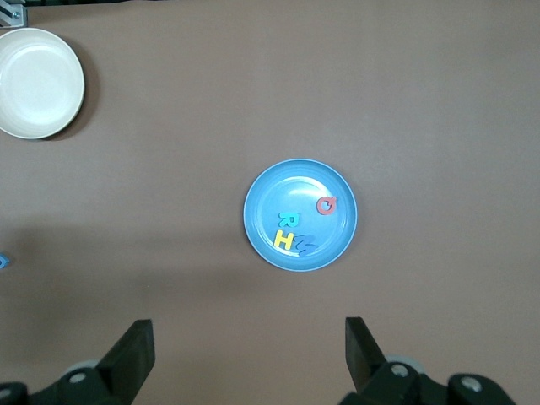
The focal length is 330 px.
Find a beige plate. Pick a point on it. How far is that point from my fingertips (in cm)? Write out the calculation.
Where the fingertips would meet: pixel (250, 322), depth: about 16.4 cm
Beige plate: pixel (38, 83), depth: about 60.5 cm
Forward = object depth - fingertip depth = 60.5 - 16.4 = 44.1 cm
Right of the fingertips: about -42.6 cm
Down from the fingertips: about -28.6 cm
Straight-line distance = sqrt(forward^2 + right^2 + down^2) = sqrt(44.1^2 + (-42.6)^2 + (-28.6)^2) = 67.7 cm
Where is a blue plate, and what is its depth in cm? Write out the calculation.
Location: (287, 186)
Edges: (243, 215), (357, 215)
Span in the image = 357 - 243 = 114 px
Actual span: about 19.9 cm
Depth = focal length * actual span / span in the image = 330 * 19.9 / 114 = 57.6 cm
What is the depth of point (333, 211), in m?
0.581
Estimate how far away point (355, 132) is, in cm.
58.3
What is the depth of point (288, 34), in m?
0.582
